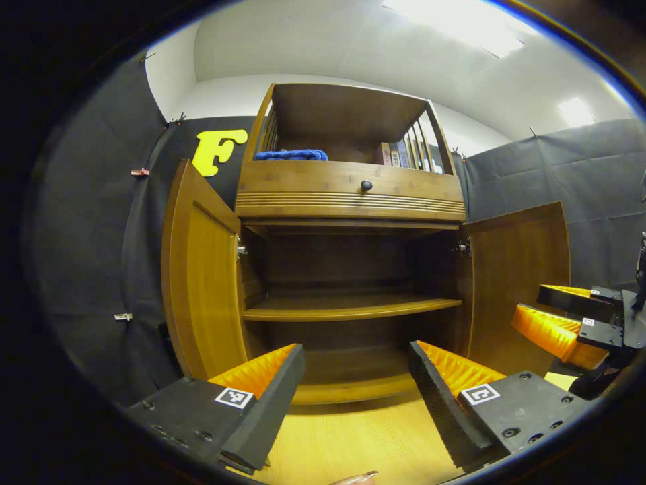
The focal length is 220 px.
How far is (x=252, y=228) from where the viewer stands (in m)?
0.52

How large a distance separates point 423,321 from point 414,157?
0.72 metres

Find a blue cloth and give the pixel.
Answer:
[291, 155]

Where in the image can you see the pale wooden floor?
(361, 438)

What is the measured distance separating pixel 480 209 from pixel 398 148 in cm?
76.4

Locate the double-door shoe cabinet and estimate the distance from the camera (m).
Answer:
(350, 202), 0.456 m

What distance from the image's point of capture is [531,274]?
25.5 cm

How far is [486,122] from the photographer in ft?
5.29

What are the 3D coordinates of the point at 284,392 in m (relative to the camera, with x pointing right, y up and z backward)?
(-0.025, -0.094, -0.092)

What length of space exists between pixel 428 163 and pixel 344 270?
0.54m

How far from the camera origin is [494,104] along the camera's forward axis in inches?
50.66

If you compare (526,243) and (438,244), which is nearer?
(526,243)

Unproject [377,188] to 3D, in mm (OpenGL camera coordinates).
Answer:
(122, 139, -465)

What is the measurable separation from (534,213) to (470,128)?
209.3 centimetres

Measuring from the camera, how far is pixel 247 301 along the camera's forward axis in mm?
475

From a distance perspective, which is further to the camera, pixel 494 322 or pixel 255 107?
pixel 255 107

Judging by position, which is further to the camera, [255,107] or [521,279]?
[255,107]

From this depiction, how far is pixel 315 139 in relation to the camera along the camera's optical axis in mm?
873

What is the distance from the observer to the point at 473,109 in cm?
150.7

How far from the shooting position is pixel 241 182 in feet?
1.46
